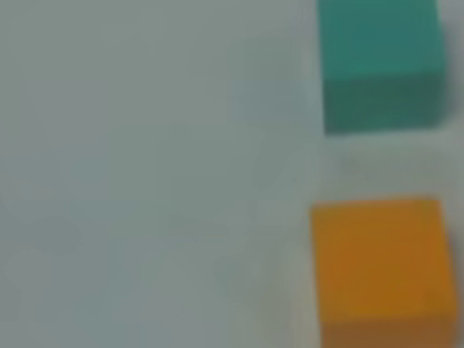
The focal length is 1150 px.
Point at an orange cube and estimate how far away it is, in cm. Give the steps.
Location: (383, 263)
Opposite edges: (318, 285), (453, 273)
Span in pixels = √((453 − 318)² + (285 − 273)²) = 136 px
Real span ≈ 3.9 cm
Depth = focal length × real span / span in pixels = 1150 × 3.9 / 136 = 33.0 cm
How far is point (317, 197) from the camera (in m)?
0.392
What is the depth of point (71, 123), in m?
0.424
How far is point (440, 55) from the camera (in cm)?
37.1
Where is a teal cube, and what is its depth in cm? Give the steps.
Location: (383, 55)
Opposite edges: (320, 60), (445, 52)
Span in pixels = √((445 − 320)² + (60 − 52)²) = 125 px
Real span ≈ 3.9 cm
Depth = focal length × real span / span in pixels = 1150 × 3.9 / 125 = 35.9 cm
